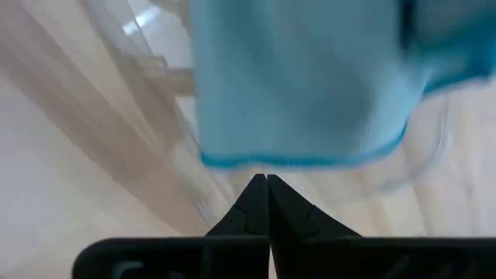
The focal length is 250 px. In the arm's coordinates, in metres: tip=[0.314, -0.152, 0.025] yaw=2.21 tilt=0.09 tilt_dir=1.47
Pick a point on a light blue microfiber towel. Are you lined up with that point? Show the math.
Light blue microfiber towel: at (310, 77)
Where the gripper would land: (262, 155)
Gap right in the picture ≈ 0.022 m
Gap up in the picture ≈ 0.041 m
Picture right, in the arm's axes = (cos(yaw), sin(yaw)) = (cos(2.21), sin(2.21)) = (-0.597, 0.803)
Picture up, in the arm's axes = (-sin(yaw), cos(yaw)) = (-0.803, -0.597)
Move = gap right × picture right + gap up × picture up = 0.022 × (-0.597, 0.803) + 0.041 × (-0.803, -0.597) = (-0.046, -0.007) m
Goal = tip + move = (0.314, -0.152) + (-0.046, -0.007) = (0.268, -0.159) m
Length of the move = √((-0.046)² + (-0.007)²) = 0.047 m
Lined up (within 0.02 m)? 0.047 ≥ 0.02, so no
